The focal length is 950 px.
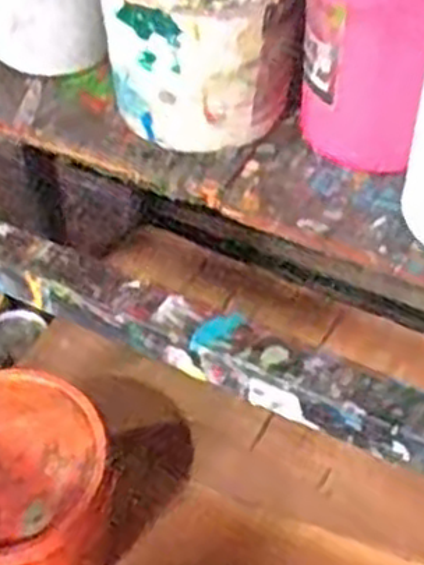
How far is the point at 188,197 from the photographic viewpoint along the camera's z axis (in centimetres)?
54.8

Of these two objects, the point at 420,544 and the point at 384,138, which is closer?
the point at 384,138

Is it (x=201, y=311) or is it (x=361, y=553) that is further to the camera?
(x=361, y=553)

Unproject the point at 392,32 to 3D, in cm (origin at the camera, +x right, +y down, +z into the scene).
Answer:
(9.0, -12.5, 47.3)

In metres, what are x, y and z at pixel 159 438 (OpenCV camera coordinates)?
(-0.062, 0.181, 1.124)

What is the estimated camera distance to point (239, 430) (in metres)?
1.150

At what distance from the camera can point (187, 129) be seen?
552 millimetres

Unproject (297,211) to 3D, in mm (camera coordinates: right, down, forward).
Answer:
(47, -40, 531)

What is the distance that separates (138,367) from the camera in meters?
1.208

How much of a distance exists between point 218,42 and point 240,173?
8.3cm

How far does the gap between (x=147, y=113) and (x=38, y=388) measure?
50.5cm

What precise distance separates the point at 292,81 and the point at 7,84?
0.185m

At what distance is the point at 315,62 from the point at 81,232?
0.529ft

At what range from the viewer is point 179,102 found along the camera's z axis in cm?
53.7

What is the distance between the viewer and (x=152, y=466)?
1.095m

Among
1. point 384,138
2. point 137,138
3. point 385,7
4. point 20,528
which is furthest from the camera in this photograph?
point 20,528

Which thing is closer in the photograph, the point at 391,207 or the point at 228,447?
the point at 391,207

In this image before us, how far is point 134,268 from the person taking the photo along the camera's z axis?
1.703 feet

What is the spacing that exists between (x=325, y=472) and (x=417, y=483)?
103 millimetres

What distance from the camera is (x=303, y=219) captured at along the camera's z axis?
52.8 centimetres

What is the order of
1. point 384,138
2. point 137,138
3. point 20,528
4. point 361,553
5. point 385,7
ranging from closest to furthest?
point 385,7 < point 384,138 < point 137,138 < point 20,528 < point 361,553

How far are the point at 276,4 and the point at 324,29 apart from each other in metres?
0.029

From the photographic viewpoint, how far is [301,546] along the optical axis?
1045 millimetres
